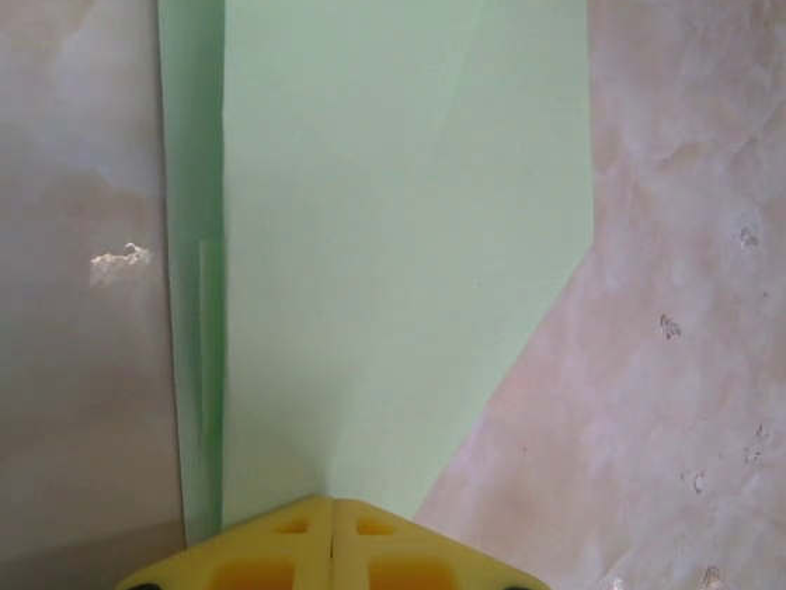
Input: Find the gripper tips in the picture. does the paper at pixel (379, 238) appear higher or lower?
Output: higher
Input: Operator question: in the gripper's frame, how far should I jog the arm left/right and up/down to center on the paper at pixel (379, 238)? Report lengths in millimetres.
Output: 8 mm to the right, then 43 mm up
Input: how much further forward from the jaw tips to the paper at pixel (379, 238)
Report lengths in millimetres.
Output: approximately 24 mm
